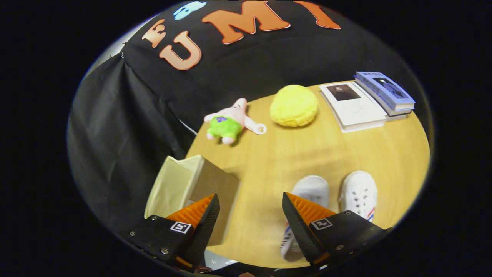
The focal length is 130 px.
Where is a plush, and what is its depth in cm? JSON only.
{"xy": [228, 121], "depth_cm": 44.6}
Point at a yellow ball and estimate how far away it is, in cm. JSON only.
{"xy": [294, 105], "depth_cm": 32.1}
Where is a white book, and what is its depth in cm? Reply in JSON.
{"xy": [352, 105], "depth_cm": 28.5}
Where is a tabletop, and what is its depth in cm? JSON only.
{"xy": [276, 161], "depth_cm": 35.5}
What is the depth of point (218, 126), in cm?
45.3
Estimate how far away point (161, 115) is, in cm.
83.3
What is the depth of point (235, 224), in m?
0.283
